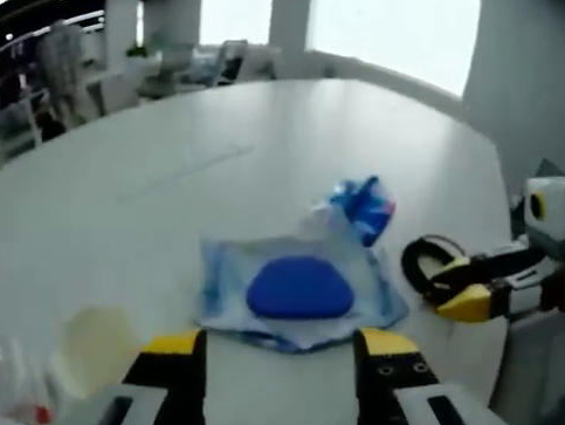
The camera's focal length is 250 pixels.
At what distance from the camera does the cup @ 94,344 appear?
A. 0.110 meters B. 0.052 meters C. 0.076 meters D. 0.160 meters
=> A.
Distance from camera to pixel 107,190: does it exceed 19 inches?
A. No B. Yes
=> A.
